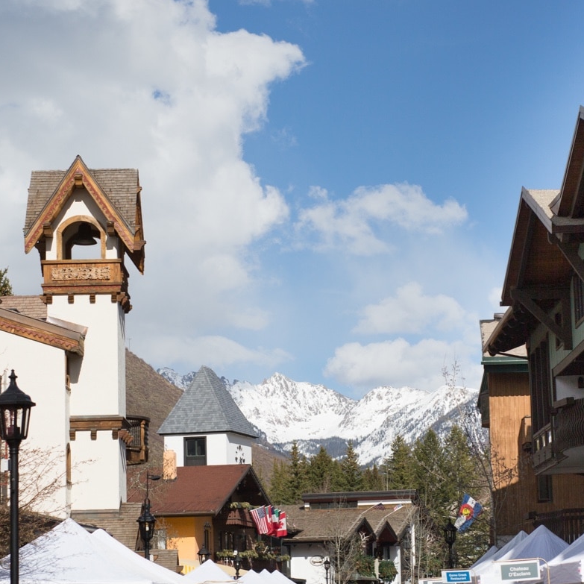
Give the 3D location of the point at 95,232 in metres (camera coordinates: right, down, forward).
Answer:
(-8.40, -2.56, 57.68)

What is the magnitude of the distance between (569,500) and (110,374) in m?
18.6

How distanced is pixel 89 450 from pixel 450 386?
2193 cm

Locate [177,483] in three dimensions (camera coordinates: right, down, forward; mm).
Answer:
(-6329, 10567, 73854)

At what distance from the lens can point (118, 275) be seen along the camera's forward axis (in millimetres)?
54981

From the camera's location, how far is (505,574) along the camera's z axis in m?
23.2

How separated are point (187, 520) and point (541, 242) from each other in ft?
121

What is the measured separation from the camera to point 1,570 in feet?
71.4

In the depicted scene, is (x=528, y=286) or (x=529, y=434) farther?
(x=529, y=434)

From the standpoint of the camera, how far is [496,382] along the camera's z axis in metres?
59.9

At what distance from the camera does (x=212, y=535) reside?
7269 centimetres

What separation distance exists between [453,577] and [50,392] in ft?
59.7

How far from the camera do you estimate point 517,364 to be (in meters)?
58.9

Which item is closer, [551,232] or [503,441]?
[551,232]

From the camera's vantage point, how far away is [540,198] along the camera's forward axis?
123ft

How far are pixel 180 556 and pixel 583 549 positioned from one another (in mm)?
49874

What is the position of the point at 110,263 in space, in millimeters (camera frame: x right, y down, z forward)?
(-7431, -1164, 55177)

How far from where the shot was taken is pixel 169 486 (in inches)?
2868

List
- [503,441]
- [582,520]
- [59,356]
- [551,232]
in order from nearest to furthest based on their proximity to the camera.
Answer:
[551,232] < [582,520] < [59,356] < [503,441]

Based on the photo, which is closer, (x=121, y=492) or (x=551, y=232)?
(x=551, y=232)

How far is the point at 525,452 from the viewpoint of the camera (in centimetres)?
5676

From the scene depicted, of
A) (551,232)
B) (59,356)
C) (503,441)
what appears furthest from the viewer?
(503,441)

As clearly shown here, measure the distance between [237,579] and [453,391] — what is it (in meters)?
41.9
